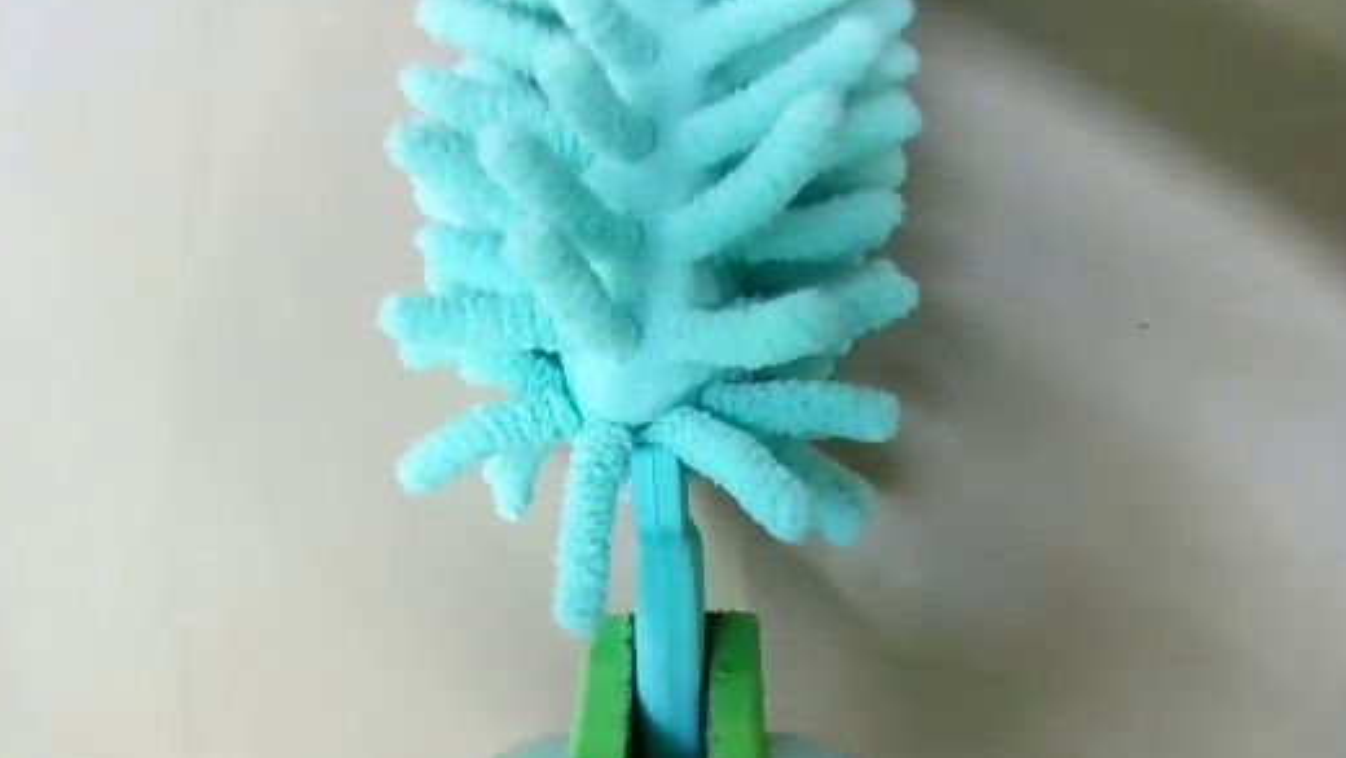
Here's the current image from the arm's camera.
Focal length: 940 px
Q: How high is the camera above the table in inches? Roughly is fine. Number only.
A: 7
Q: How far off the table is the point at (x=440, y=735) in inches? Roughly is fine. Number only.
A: 0
